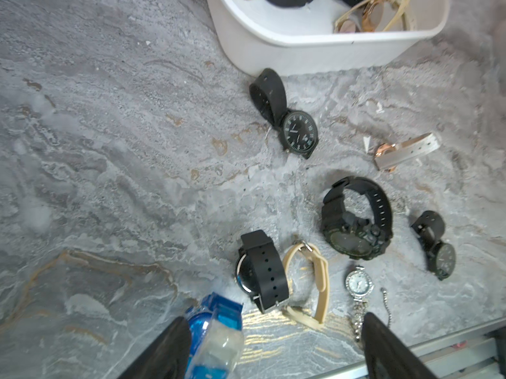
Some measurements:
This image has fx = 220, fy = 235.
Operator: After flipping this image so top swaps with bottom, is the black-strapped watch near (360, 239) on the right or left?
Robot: Right.
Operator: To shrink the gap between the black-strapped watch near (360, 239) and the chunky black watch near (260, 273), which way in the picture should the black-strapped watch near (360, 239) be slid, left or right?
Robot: Left.
